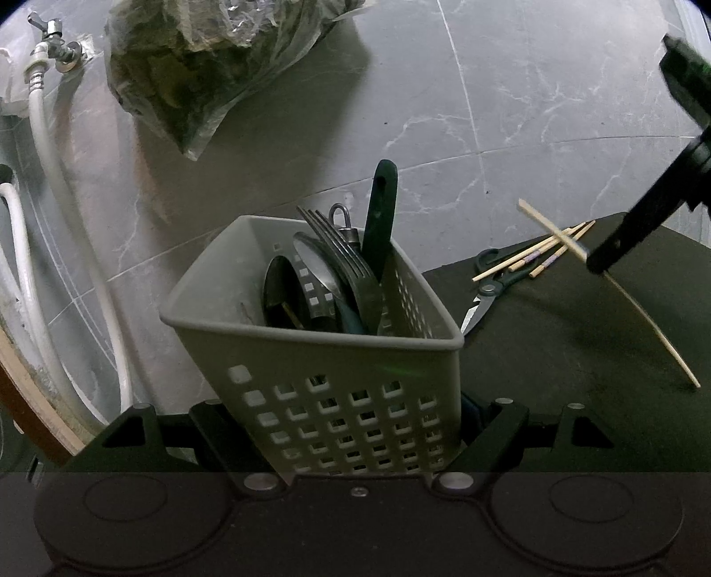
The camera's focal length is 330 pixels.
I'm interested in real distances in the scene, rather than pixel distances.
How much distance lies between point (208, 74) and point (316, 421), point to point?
Close to 24 cm.
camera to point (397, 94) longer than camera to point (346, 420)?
Yes
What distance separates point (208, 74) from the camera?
About 18 cm from the camera.
